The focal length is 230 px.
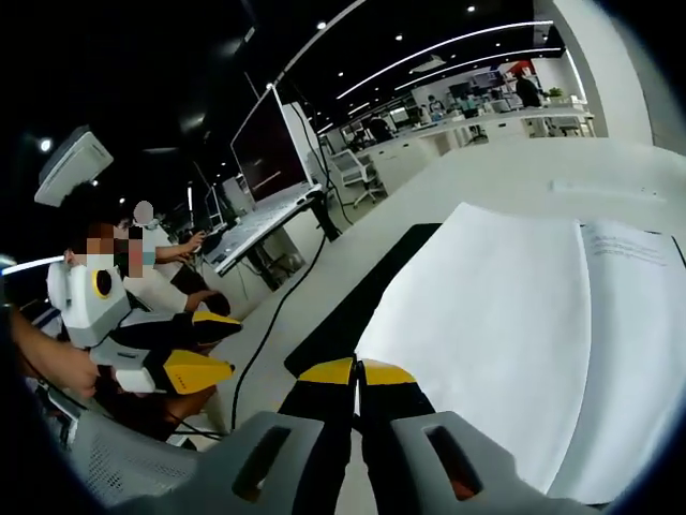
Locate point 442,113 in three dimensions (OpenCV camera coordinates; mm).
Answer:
(2180, -3610, 4292)

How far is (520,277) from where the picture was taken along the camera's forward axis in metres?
0.185

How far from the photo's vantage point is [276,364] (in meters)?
0.254

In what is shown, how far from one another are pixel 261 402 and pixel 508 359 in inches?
9.80

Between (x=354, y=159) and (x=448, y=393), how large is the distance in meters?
3.082

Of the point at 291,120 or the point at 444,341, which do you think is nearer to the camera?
the point at 444,341

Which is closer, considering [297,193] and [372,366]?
[372,366]

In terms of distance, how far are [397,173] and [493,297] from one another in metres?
2.597

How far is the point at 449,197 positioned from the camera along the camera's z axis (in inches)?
17.34

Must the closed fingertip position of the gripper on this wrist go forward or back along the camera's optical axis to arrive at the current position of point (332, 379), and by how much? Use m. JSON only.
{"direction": "back", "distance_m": 0.041}

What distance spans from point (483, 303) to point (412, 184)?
21.55 inches

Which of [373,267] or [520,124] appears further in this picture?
[520,124]

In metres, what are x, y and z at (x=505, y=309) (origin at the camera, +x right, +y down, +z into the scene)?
(0.139, 0.043, 0.168)

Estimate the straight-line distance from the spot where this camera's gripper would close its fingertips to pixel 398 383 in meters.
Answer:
0.048

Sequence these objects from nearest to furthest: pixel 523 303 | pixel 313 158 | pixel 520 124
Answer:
1. pixel 523 303
2. pixel 520 124
3. pixel 313 158

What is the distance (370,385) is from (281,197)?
488 mm

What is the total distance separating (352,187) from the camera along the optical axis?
3.149 metres

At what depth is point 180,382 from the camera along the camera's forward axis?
0.105 metres

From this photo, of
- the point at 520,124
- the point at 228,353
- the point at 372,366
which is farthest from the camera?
the point at 520,124

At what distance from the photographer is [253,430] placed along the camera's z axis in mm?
46

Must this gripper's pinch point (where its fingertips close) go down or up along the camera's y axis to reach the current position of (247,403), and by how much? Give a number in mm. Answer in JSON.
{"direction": "down", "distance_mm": 106}

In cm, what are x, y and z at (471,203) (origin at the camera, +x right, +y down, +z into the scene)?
(22.6, -11.2, 37.7)

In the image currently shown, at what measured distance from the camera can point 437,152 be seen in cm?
241.1

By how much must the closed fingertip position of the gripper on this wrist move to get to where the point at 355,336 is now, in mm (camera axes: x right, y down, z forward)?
(0, 20, 116)

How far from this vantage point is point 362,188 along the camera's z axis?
308.4cm

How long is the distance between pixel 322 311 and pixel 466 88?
5.868 metres

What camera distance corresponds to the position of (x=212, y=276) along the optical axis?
143.9 centimetres
